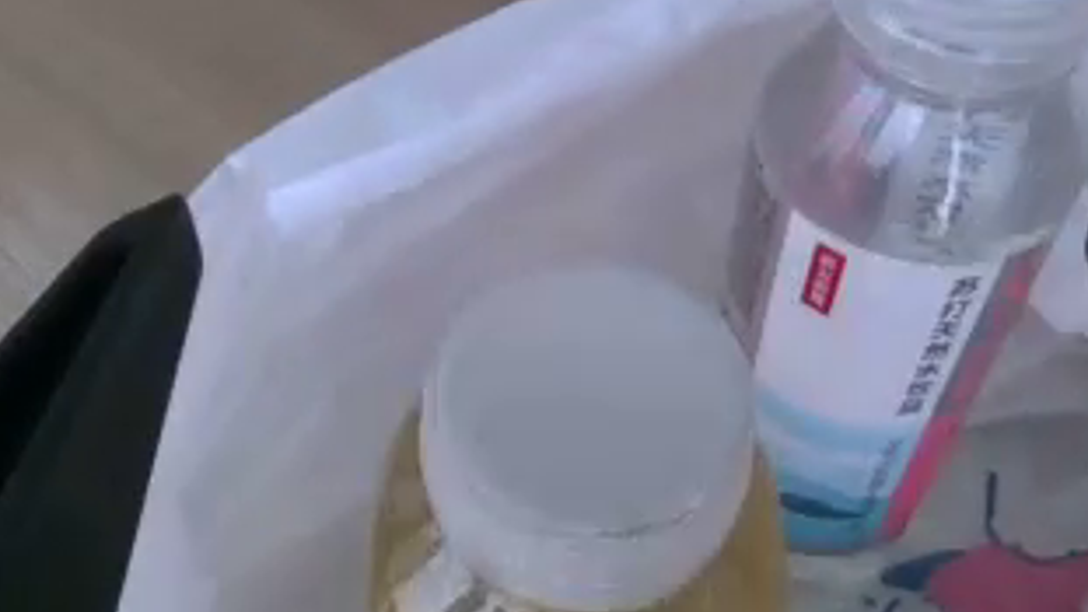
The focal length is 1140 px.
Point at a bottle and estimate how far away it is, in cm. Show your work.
Position in the image: (914, 183)
Edges: (756, 125), (1037, 260)
Span in the image = sqrt((1037 - 756)**2 + (260 - 125)**2) = 312 px
Actual span ~ 5.4 cm
Depth = focal length * actual span / span in the image = 1140 * 5.4 / 312 = 19.7 cm
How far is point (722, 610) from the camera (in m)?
0.155
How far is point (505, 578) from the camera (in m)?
0.140
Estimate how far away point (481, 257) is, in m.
0.271
